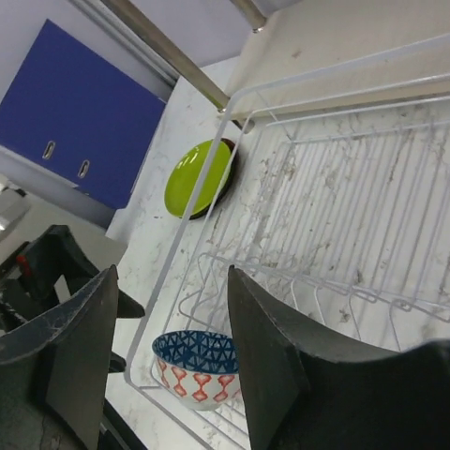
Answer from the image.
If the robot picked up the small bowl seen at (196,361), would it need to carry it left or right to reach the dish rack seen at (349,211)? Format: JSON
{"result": "right"}

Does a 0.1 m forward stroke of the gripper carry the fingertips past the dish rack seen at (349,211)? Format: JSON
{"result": false}

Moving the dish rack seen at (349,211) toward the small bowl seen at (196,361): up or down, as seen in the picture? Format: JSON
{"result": "down"}

